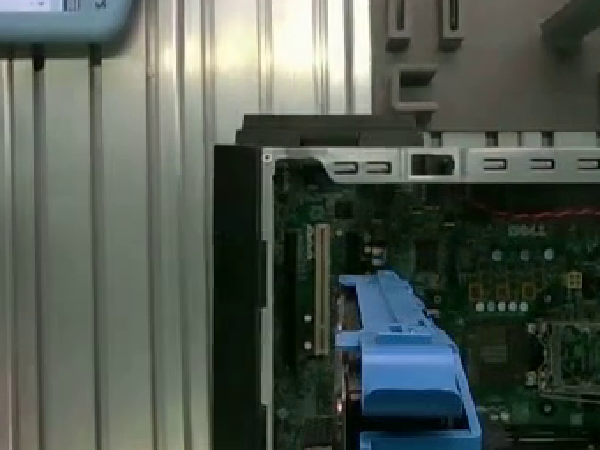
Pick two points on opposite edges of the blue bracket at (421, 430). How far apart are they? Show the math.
Real size ≈ 2.1 cm
Edge pixels: (360, 437), (478, 425)
Size in pixels = √((478 − 360)² + (437 − 425)²) = 119 px
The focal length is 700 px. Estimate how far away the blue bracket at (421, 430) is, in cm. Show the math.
Distance from the camera = focal length × real size / size in pixels = 700 × 2.1 / 119 = 12.4 cm
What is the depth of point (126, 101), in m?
0.492
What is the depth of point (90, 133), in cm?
49.2
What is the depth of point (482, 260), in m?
0.475
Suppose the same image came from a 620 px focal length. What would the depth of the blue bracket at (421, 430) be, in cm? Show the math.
Distance from the camera = focal length × real size / size in pixels = 620 × 2.1 / 119 = 10.9 cm
